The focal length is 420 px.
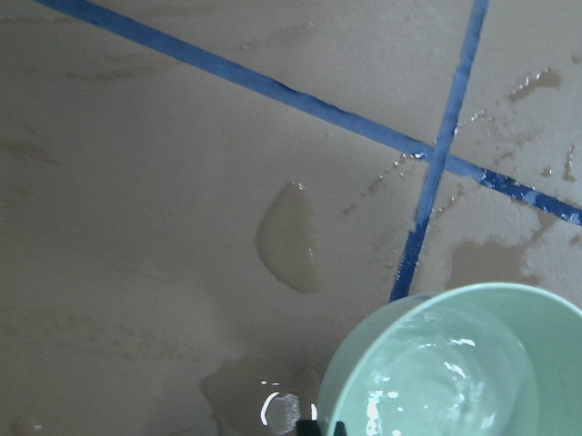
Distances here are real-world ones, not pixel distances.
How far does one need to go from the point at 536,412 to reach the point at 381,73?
7.53 inches

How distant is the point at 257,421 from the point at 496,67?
0.817 ft

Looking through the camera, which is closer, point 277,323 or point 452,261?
point 277,323

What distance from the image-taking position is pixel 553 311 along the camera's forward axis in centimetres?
17.4

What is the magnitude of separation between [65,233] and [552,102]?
294 millimetres

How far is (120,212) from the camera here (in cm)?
20.8

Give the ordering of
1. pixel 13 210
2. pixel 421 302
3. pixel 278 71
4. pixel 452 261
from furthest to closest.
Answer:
pixel 452 261 > pixel 278 71 > pixel 13 210 > pixel 421 302

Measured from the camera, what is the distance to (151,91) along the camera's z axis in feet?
0.693

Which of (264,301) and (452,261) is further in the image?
(452,261)

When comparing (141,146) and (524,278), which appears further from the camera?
(524,278)

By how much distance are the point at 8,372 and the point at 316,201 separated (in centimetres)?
17.1

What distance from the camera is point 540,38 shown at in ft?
0.874

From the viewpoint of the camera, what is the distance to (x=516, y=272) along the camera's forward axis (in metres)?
0.263

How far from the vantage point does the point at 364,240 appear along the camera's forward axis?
239mm

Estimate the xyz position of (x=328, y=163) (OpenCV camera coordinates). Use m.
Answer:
(0.021, -0.031, 0.233)

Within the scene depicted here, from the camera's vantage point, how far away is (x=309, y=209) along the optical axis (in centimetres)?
23.1

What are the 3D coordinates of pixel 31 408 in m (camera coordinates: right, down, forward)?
(-0.123, 0.089, 0.200)

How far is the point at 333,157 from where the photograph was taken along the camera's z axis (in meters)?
0.234

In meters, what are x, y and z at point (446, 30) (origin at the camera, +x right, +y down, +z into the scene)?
(0.092, -0.113, 0.250)

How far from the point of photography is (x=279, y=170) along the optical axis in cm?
22.7

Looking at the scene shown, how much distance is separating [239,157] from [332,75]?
0.228ft

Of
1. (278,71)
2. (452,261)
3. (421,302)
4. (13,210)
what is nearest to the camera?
(421,302)

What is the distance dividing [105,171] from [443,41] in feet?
0.665
